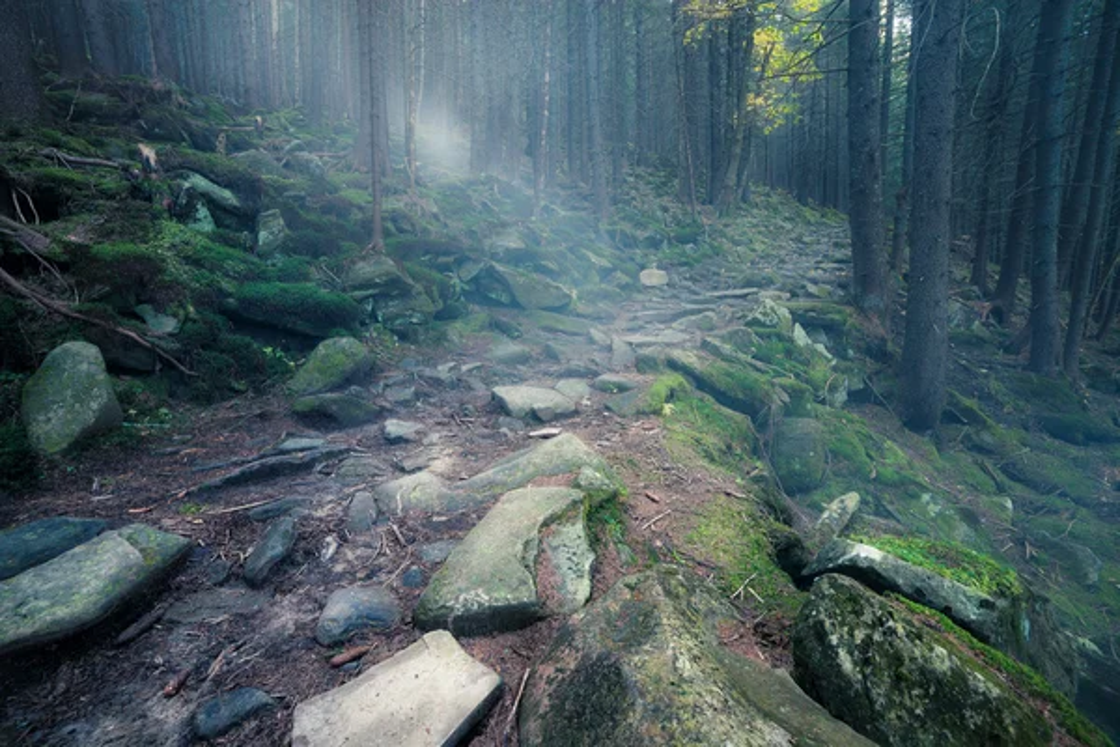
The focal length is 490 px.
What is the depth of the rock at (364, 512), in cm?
373.4
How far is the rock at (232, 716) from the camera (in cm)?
212.9
